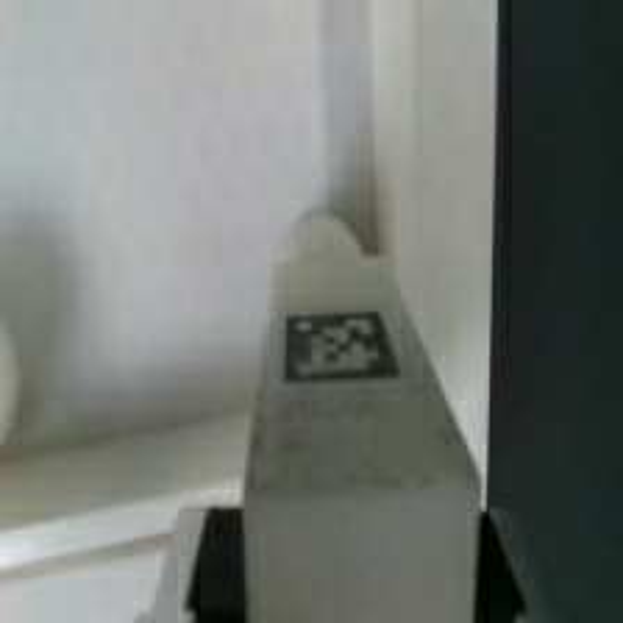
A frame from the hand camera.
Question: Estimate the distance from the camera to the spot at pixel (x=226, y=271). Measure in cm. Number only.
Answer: 14.1

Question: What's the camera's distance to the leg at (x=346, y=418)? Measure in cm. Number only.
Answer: 7.1

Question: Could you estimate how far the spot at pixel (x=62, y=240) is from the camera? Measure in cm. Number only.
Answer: 13.5

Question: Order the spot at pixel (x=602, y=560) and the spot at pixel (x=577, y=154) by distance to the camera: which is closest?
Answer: spot at pixel (x=577, y=154)

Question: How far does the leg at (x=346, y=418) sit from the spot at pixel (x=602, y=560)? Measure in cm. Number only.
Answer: 15.7

